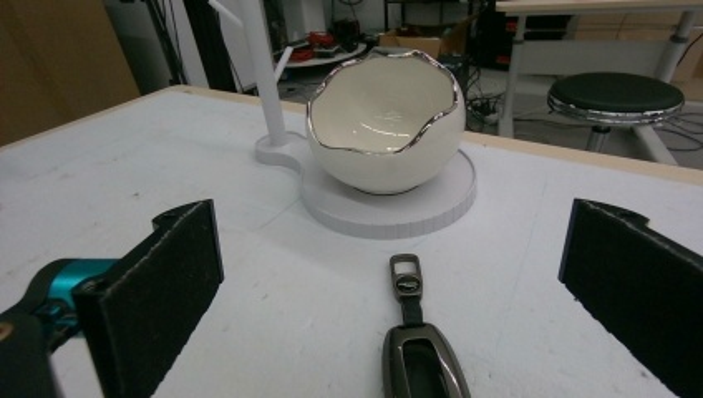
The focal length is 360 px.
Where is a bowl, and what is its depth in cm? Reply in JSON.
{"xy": [385, 125], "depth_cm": 35.8}
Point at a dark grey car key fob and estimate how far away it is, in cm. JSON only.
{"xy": [420, 352], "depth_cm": 19.8}
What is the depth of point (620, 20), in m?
1.657
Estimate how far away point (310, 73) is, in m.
2.812
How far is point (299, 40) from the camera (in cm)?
284.9
